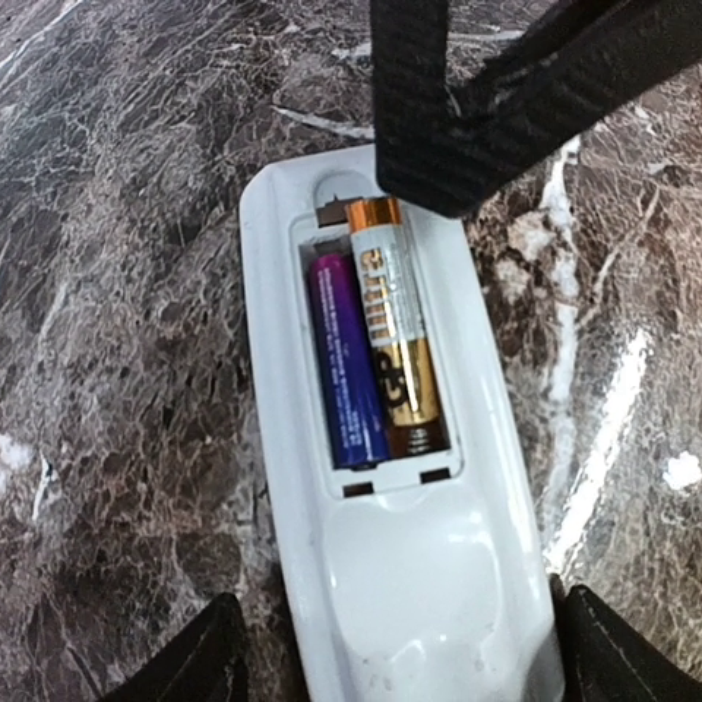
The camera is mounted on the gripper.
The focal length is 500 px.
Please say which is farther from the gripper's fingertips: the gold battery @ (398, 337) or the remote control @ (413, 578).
The gold battery
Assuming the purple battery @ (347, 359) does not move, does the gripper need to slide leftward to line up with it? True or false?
True
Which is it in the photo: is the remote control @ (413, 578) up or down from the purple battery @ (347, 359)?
Down
